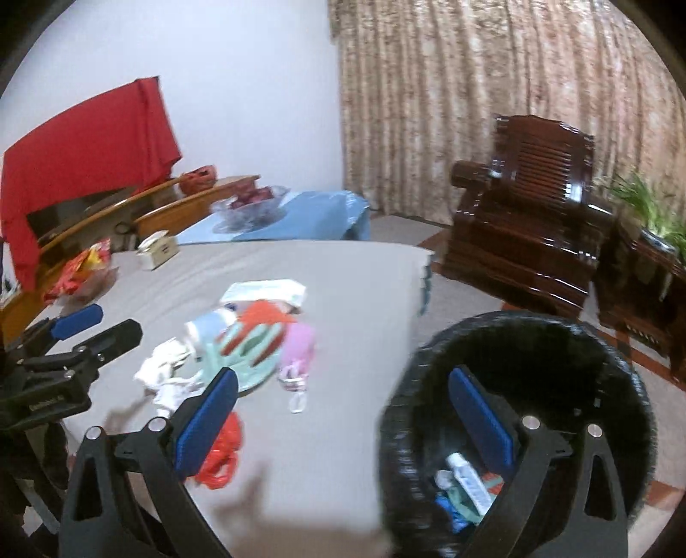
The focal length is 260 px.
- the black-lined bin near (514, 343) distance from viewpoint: 0.292 m
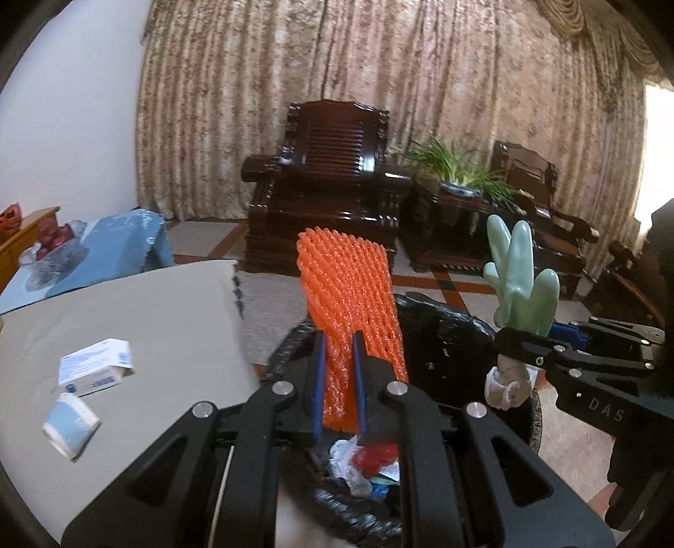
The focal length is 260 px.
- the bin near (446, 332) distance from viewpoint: 0.368 m
